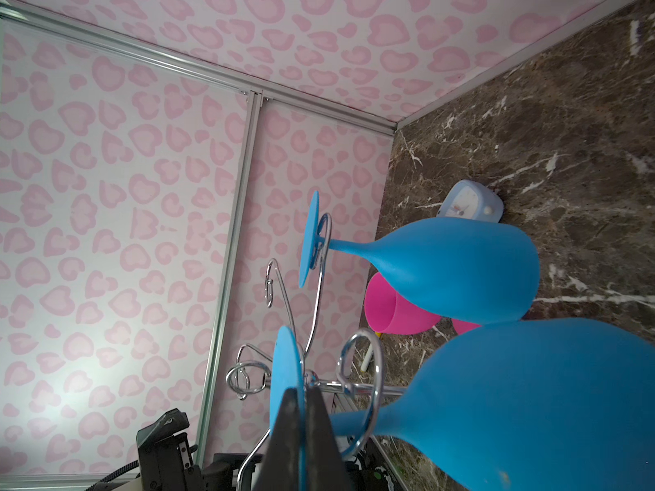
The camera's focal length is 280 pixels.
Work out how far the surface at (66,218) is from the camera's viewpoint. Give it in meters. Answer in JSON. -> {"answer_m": 0.610}
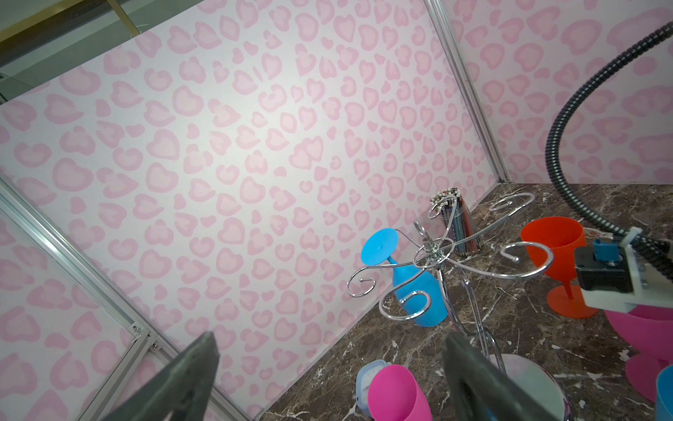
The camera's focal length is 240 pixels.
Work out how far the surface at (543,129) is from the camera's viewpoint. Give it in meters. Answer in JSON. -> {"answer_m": 0.742}
